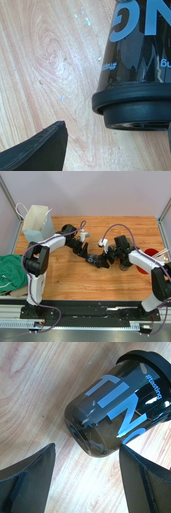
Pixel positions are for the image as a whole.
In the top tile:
(1) How far is it from the point at (98, 102) over to the lid at pixel (153, 106)?
(a) 4 cm
(b) 15 cm
(c) 7 cm
Solution: (a) 4 cm
(2) Estimate, in the real 3D scene, the distance from the point at (59, 93) to the point at (90, 103).
(a) 3 cm
(b) 2 cm
(c) 6 cm
(d) 1 cm
Solution: (a) 3 cm
(3) In terms of depth, which comes first from the camera: the point at (59, 93) or the point at (144, 106)?
(a) the point at (144, 106)
(b) the point at (59, 93)
Solution: (a) the point at (144, 106)
(4) Tell me the distance from the camera to the lid at pixel (153, 106).
(a) 24 cm
(b) 14 cm
(c) 41 cm
(d) 8 cm
Solution: (b) 14 cm
(5) From this vantage point, how far off is the point at (101, 6)?
(a) 39 cm
(b) 15 cm
(c) 9 cm
(d) 24 cm
Solution: (d) 24 cm
(6) Camera distance of the point at (98, 102)?
(a) 16 cm
(b) 28 cm
(c) 48 cm
(d) 9 cm
Solution: (a) 16 cm
(7) How far does the point at (90, 103) lie from the point of view of this shot?
(a) 43 cm
(b) 24 cm
(c) 80 cm
Solution: (b) 24 cm
(8) Check which of the point at (96, 151) and the point at (169, 104) is farther from the camera.
(a) the point at (169, 104)
(b) the point at (96, 151)
Solution: (b) the point at (96, 151)
